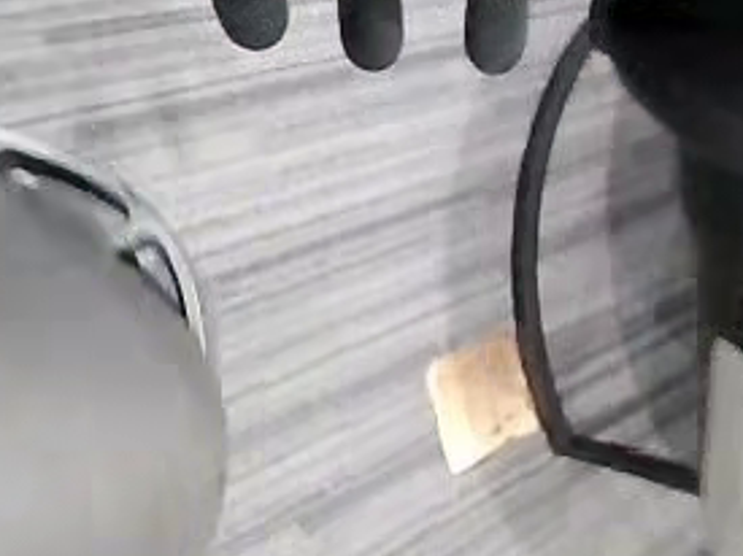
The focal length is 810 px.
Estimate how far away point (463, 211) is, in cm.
74.0
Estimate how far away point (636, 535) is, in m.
0.884
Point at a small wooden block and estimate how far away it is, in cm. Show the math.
Location: (476, 384)
Edges: (466, 350), (494, 449)
Span in the image = √((494 − 466)² + (449 − 350)²) = 103 px
Physical span ≈ 10.0 cm
Distance from the camera = focal length × physical span ÷ span in the image = 810 × 10.0 ÷ 103 = 78.6 cm
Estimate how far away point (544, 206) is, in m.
0.795
